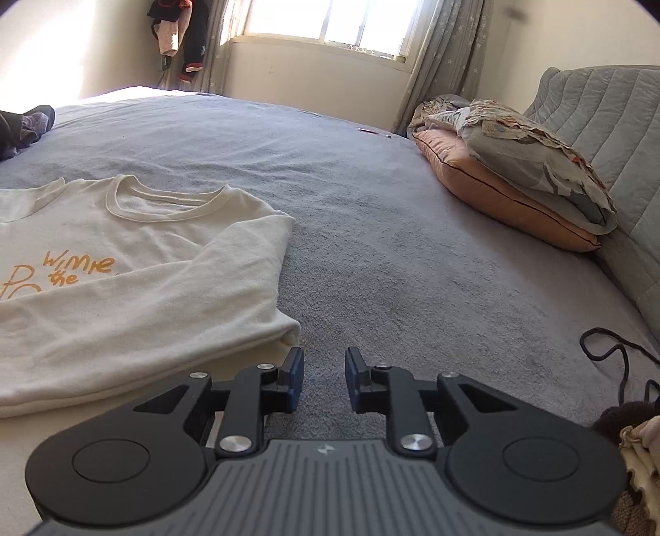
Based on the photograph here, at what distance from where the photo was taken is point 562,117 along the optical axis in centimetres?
73.6

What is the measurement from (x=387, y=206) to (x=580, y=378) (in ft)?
1.069

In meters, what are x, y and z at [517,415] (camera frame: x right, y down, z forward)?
(0.046, 0.033, 0.058)

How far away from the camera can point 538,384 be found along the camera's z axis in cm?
19.0

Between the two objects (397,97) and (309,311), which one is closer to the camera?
(309,311)

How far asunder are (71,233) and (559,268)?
2.150 ft

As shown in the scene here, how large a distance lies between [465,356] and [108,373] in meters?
0.228

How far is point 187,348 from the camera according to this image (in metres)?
0.145

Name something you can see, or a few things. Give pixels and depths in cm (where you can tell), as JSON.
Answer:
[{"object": "folded sleeve", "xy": [144, 313], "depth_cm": 16.3}, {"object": "sweatshirt", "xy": [144, 231], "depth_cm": 23.5}, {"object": "grey fleece blanket", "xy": [391, 247], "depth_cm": 31.6}, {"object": "black cord", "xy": [611, 350]}]

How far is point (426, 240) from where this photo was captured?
1.139 ft

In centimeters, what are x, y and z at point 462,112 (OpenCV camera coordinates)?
(32.2, -39.2, 59.1)

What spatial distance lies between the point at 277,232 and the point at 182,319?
4.59 inches

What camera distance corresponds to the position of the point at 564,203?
0.440 metres

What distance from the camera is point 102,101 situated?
2.914 ft

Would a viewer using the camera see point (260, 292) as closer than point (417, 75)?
Yes

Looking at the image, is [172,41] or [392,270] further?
[172,41]

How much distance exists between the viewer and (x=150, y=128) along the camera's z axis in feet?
1.871
